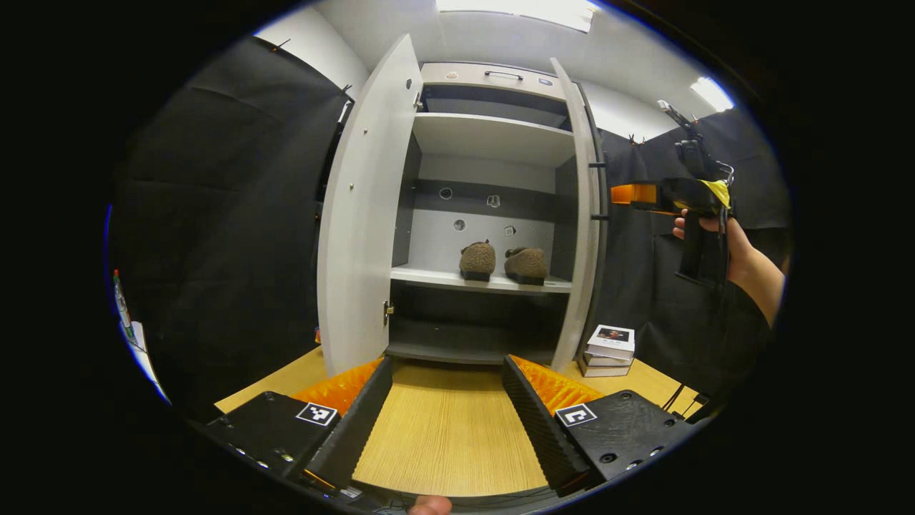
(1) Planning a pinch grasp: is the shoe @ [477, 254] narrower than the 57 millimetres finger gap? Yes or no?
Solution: No.
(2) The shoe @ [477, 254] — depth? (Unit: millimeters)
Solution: 467
